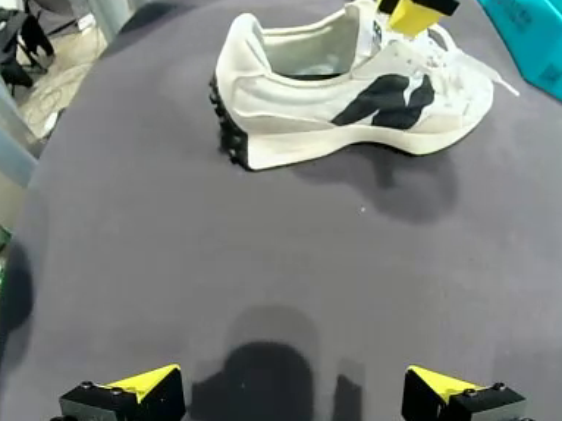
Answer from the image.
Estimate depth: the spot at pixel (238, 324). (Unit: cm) Around 21.6 cm.
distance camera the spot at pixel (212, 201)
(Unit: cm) Around 25.7 cm.
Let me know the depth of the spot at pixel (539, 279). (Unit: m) Around 0.229 m.
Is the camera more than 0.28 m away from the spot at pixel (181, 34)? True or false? True.
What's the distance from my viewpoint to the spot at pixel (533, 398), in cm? Around 18.0 cm.
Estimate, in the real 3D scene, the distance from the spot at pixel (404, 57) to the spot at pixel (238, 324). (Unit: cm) Around 23.6 cm.
